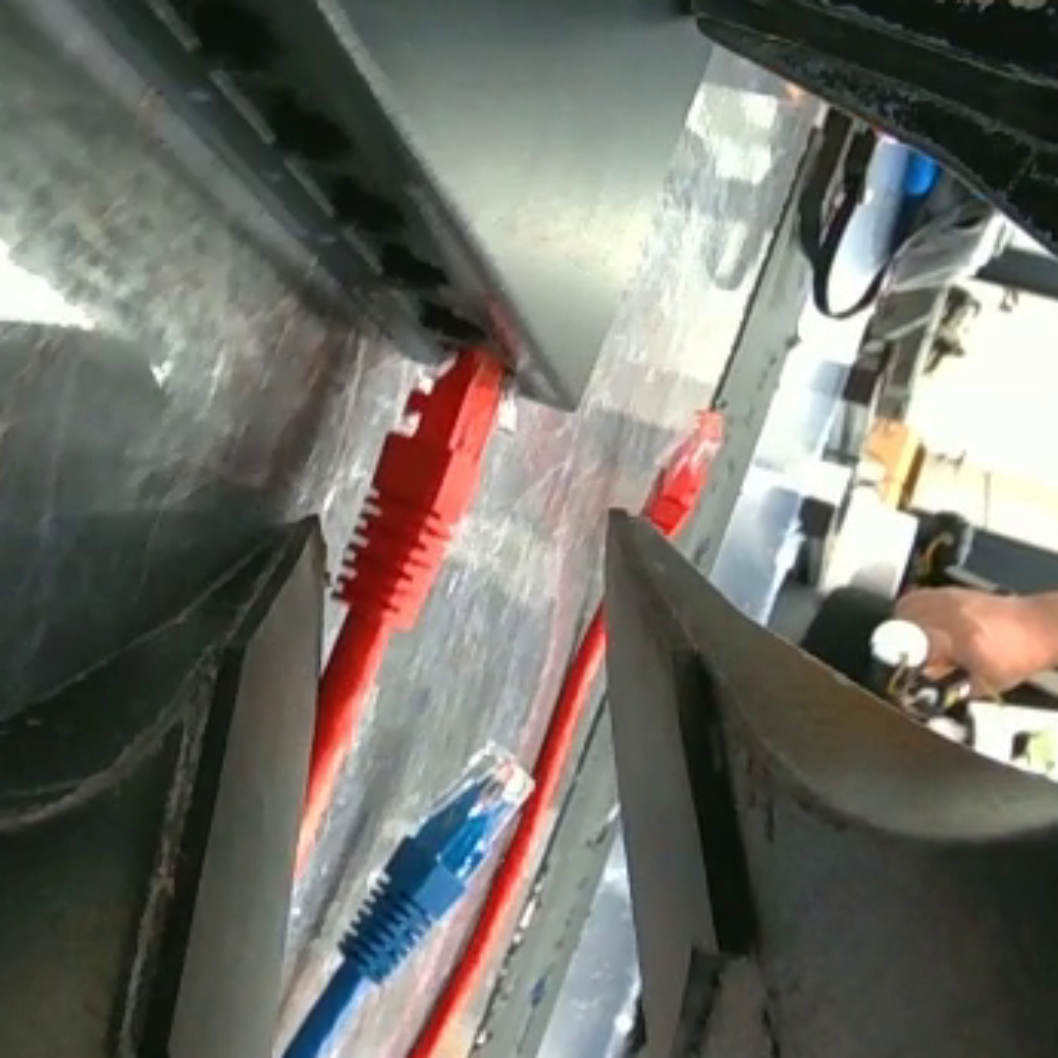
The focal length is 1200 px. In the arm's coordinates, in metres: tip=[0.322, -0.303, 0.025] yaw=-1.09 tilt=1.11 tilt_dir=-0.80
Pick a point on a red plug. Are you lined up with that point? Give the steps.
Red plug: pixel (432, 463)
Spot straight below the gripper: (444, 538)
Error right in the picture ≈ 0.000 m
Error up in the picture ≈ 0.011 m
Picture right, in the arm's axes = (cos(yaw), sin(yaw)) = (cos(-1.09), sin(-1.09)) = (0.462, -0.887)
Picture up, in the arm's axes = (-sin(yaw), cos(yaw)) = (0.887, 0.462)
Move = error right × picture right + error up × picture up = 0.000 × (0.462, -0.887) + 0.011 × (0.887, 0.462) = (0.010, 0.005) m
New position = tip + move = (0.322, -0.303) + (0.010, 0.005) = (0.332, -0.298) m
Distance to move = √(0.010² + 0.005²) = 0.011 m
Lined up (within 0.02 m)? 0.011 < 0.02, so yes
